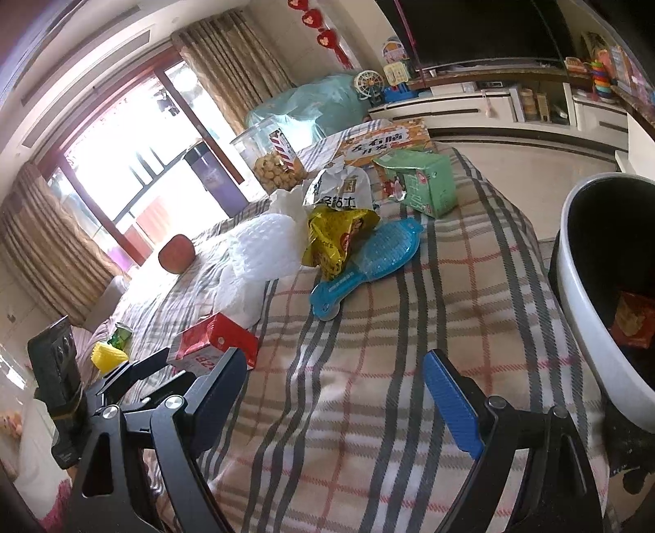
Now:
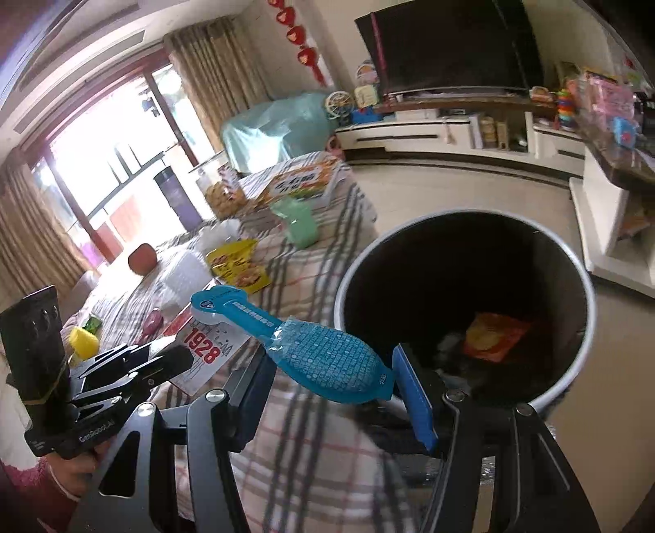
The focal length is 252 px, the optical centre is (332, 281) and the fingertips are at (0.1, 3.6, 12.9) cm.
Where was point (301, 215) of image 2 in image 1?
[437, 168]
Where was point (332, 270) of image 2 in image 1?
[520, 243]
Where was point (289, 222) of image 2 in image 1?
[427, 176]
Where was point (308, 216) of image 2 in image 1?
[447, 170]
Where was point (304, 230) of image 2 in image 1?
[443, 188]
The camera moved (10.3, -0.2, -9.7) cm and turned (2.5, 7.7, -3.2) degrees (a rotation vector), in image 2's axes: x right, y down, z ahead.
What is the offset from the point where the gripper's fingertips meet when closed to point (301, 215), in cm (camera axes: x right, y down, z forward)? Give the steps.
Match in image 1: (437, 168)
Lens distortion: too large to triangulate
Depth by eye ≈ 28.7 cm
Right of the camera ≈ -3.6 cm
Down from the camera ≈ -7.7 cm
From the fingertips = (right, down, depth) − fingertips = (-3.6, -7.7, 28.7) − (0.1, 3.6, 12.9) = (-3.7, -11.3, 15.8) cm
Would closing now pinch that exact spot? no
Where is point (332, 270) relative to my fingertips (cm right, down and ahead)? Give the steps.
Match in image 1: (520, 243)
Lens distortion: too large to triangulate
Depth by eye ≈ 24.2 cm
Right of the camera = (x − centre x) × depth / focal length = (332 − 332) × 24.2 / 252 = 0.0 cm
Down from the camera = (y − centre y) × depth / focal length = (270 − 281) × 24.2 / 252 = -1.1 cm
From the fingertips = (right, down, depth) − fingertips = (0.0, -1.1, 24.2) − (0.1, 3.6, 12.9) = (-0.1, -4.7, 11.3) cm
Would closing now pinch that exact spot? no
